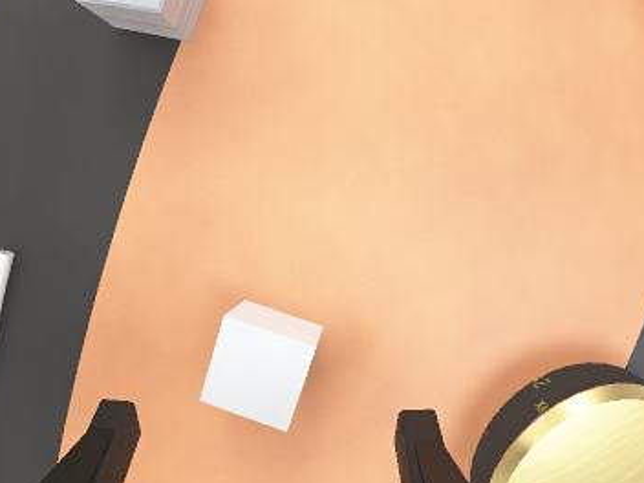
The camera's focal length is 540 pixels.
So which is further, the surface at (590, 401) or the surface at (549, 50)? surface at (549, 50)
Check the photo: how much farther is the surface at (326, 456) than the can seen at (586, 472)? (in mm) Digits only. 42
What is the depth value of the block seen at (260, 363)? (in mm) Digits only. 160
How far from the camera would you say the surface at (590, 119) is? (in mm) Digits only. 176
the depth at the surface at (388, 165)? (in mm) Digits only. 183
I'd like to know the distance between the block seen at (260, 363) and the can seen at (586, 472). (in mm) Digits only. 113
